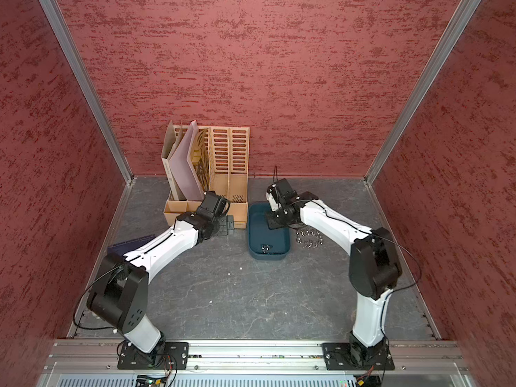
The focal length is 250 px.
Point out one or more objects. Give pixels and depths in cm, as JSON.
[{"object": "beige plastic file organizer", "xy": [219, 157], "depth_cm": 117.4}, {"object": "pile of silver wing nuts", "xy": [264, 248], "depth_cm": 97.8}, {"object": "patterned gold black booklet", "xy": [200, 159], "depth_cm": 102.2}, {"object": "brown cardboard folder", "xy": [171, 138], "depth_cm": 98.5}, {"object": "pink paper folder", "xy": [188, 182], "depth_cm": 102.4}, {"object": "aluminium front rail", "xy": [205, 355], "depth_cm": 76.8}]
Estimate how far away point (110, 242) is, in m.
1.04
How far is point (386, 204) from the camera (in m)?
1.16
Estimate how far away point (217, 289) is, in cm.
89.1
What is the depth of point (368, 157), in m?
1.19
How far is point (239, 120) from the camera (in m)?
1.02
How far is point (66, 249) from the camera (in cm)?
82.5
